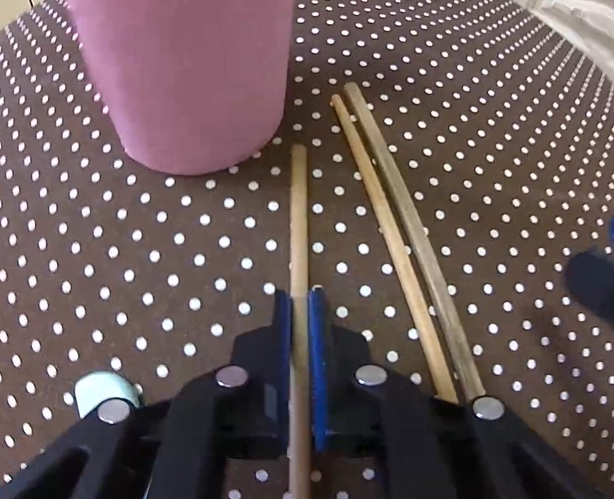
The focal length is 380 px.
the pink cup at [181, 28] distance to camera - 0.082 meters
farther of the round table at [2, 226] and pixel [549, 93] - pixel [549, 93]
the single chopstick at [298, 220] depth value - 0.131 meters
3D dist the pink cup at [181, 28] to the single chopstick at [298, 220] - 0.073 meters
pixel [371, 407] or pixel [578, 209] nearer camera - pixel [371, 407]
far object pixel [274, 449] vs pixel [576, 201] - pixel [576, 201]
deeper of pixel [127, 307] and pixel [273, 152] - pixel [273, 152]
